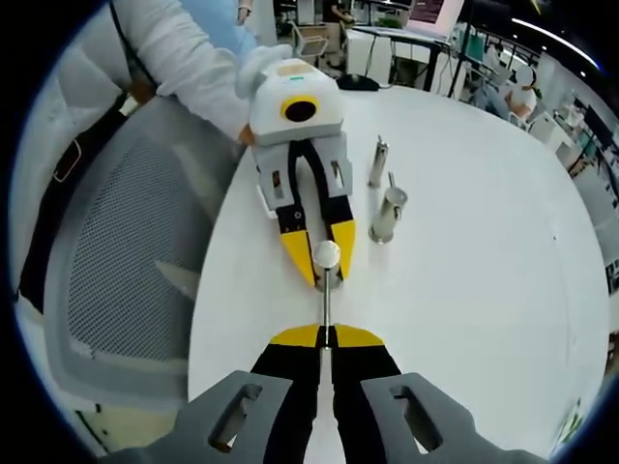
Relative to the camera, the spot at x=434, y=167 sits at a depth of 0.263 m.
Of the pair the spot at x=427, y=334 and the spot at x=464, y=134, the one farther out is the spot at x=464, y=134.
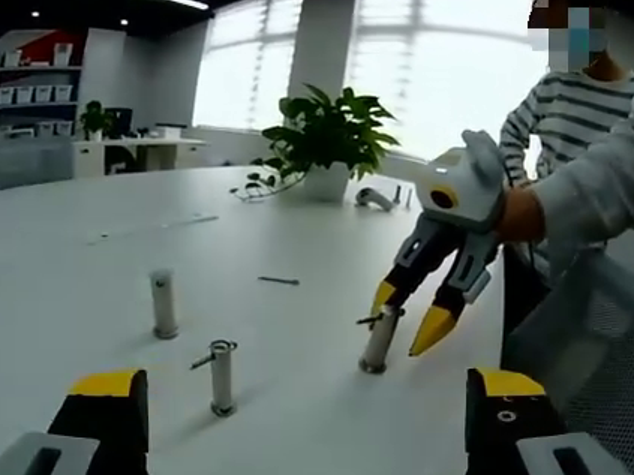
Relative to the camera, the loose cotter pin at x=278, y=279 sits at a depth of 0.427 m.
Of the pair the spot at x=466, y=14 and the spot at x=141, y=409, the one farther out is the spot at x=466, y=14.
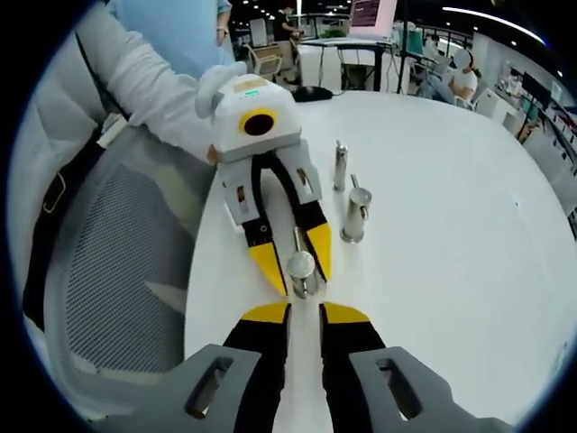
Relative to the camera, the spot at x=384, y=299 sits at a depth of 0.162 m.
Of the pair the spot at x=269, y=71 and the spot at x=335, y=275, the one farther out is the spot at x=269, y=71.
